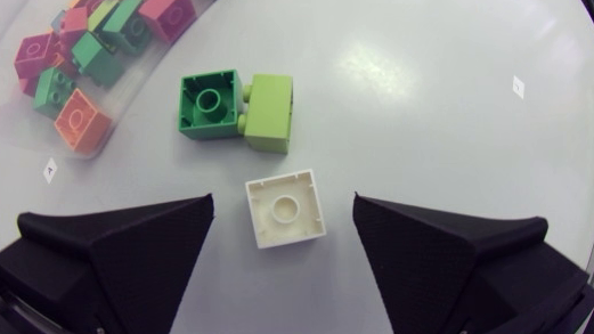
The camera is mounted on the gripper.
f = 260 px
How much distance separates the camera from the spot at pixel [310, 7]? Around 16 centimetres.
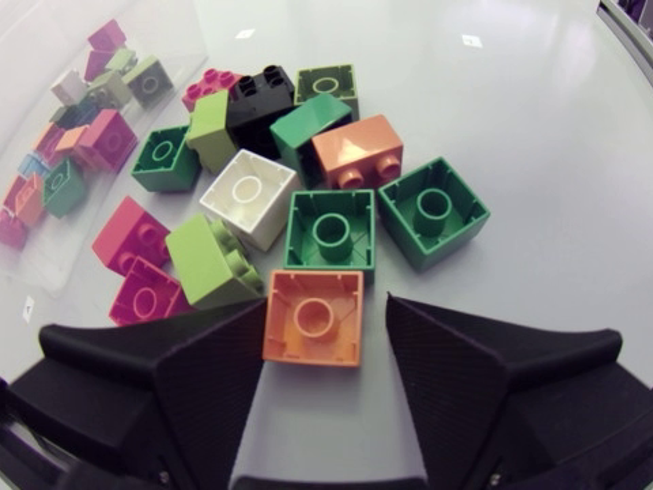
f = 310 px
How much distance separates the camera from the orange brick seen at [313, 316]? Around 10 centimetres.
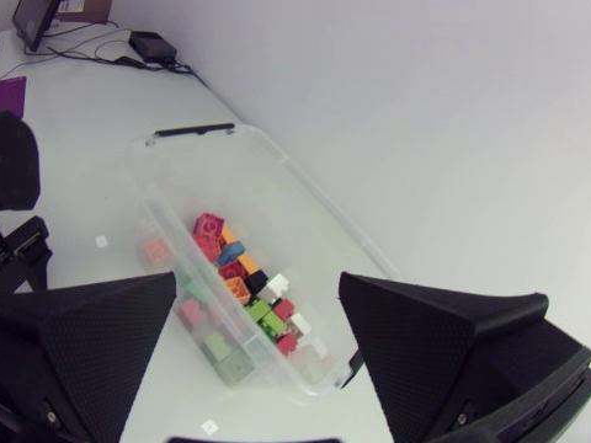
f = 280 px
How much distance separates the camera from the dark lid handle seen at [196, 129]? Around 28 centimetres.
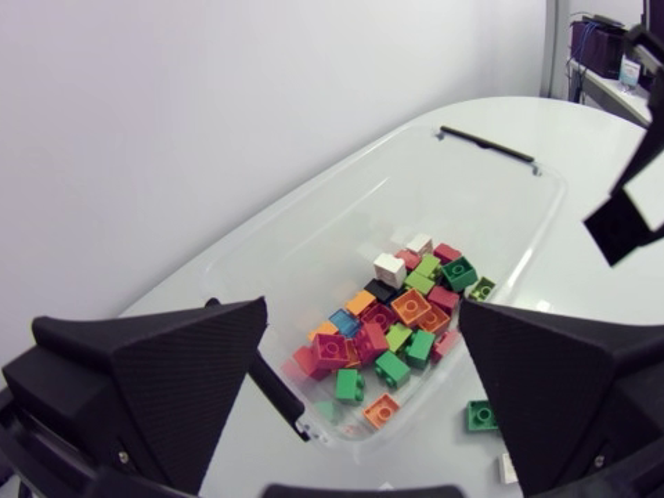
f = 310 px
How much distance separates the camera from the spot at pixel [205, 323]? Around 7 centimetres.
